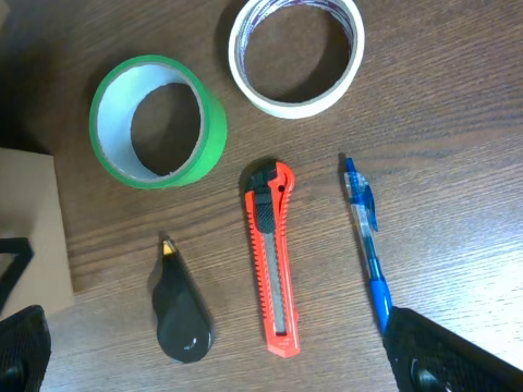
**If you had to move the pen near (355, 181) by hand to line it up with the gripper, which sideways direction in the image would you move it?**
left

**Which way in the image, up or down, should the robot move the green roll near (151, 71) to put it at the pen near (355, 181)?**
down

**Where the pen near (355, 181) is the reference, is the green roll near (151, 71) right or left of it in the photo?**
left

